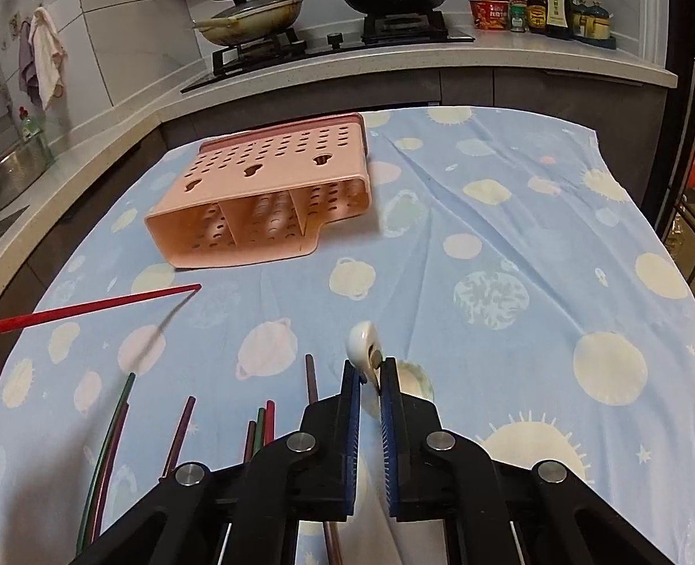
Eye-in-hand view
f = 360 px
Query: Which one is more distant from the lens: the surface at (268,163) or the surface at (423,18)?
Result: surface at (423,18)
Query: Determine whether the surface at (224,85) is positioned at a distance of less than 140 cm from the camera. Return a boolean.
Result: true
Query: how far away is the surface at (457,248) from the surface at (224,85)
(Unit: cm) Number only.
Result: 71.5
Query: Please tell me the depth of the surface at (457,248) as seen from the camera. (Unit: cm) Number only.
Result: 26.7
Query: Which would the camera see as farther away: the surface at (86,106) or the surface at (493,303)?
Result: surface at (86,106)
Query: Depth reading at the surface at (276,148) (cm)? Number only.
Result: 31.4
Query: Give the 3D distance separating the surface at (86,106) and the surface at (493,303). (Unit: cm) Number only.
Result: 109.0
